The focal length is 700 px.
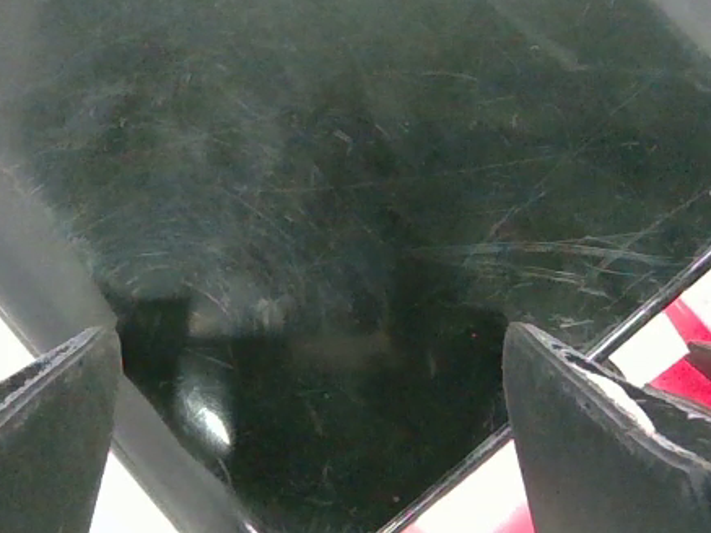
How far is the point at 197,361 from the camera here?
0.150 m

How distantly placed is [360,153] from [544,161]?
0.132 feet

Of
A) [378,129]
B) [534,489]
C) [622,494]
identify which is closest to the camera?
[622,494]

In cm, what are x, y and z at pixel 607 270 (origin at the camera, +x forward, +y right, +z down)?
(15.8, 5.5, 0.1)

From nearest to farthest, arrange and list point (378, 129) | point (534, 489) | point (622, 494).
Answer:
point (622, 494)
point (534, 489)
point (378, 129)

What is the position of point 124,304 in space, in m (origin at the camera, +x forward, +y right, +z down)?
(0.149, -0.050, 0.008)

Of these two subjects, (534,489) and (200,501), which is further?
(200,501)

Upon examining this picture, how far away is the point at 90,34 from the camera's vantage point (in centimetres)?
14.4

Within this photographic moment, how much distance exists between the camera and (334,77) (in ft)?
0.490

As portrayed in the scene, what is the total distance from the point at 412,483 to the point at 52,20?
0.125 metres

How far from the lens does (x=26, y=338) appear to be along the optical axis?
155 millimetres

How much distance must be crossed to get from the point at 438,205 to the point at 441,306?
22 millimetres

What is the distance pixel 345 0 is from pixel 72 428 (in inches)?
3.98

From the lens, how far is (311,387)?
5.96 inches

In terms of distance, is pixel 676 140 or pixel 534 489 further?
pixel 676 140

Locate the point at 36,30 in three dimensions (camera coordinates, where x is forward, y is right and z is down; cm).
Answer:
(14.3, -6.7, -5.0)

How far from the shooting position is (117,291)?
0.149 metres

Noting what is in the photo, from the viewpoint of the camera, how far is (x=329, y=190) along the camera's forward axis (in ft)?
0.493

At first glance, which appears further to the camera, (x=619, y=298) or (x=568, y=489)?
(x=619, y=298)

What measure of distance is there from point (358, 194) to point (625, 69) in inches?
2.58

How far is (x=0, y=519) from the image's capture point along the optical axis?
0.296 feet

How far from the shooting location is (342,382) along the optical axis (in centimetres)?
15.2

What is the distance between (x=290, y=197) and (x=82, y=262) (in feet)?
0.154
